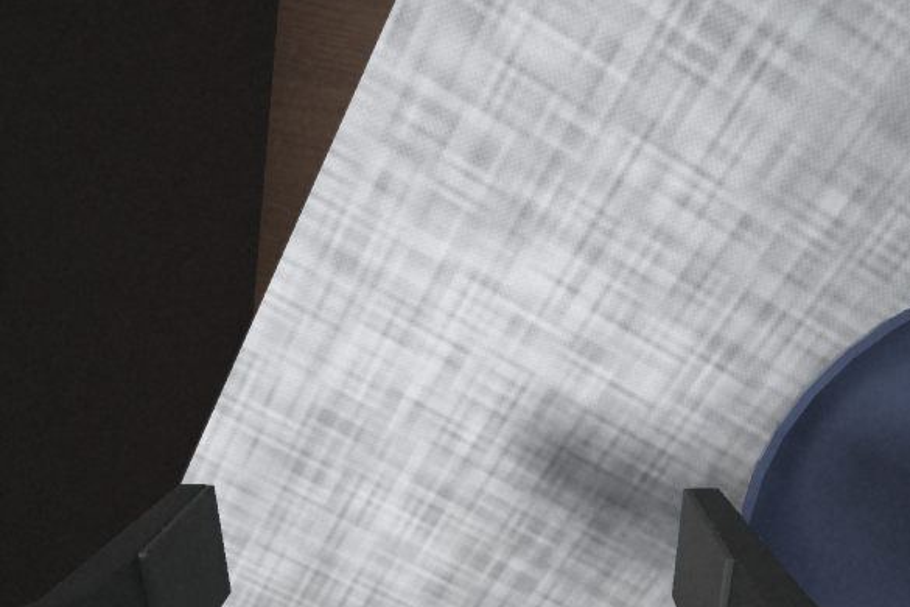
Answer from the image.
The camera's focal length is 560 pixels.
[INFO] claw alignment to the spot at pixel (266,575): Left by 8.4 centimetres and down by 8.3 centimetres
[INFO] offset to the spot at pixel (906,33), gripper frame: Right by 12.8 centimetres, up by 10.9 centimetres and forward by 9.3 centimetres
[INFO] remaining stroke from the jaw tips to the bowl at pixel (893,477): 8.8 centimetres
[INFO] the bowl at pixel (893,477) side relative to gripper (left/right): Right
[INFO] forward reach from the fingertips to the spot at pixel (266,575): 9.6 centimetres
